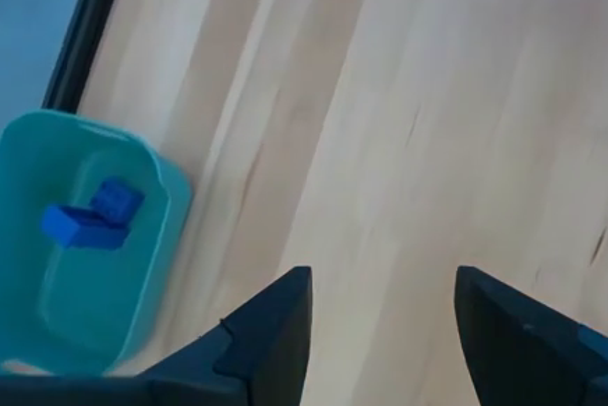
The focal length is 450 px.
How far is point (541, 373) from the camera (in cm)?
6.9
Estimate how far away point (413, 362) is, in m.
0.361
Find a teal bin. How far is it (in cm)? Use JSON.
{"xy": [50, 307], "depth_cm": 40.3}
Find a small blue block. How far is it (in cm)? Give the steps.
Location: (116, 201)
Edge pixels: (99, 190), (135, 214)
Apparent size = sqrt((135 - 99)^2 + (214 - 190)^2) = 43 px
Actual size ≈ 3.6 cm
Distance from the camera = focal length * actual size / apparent size = 450 * 3.6 / 43 = 37.7 cm
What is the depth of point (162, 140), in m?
0.414
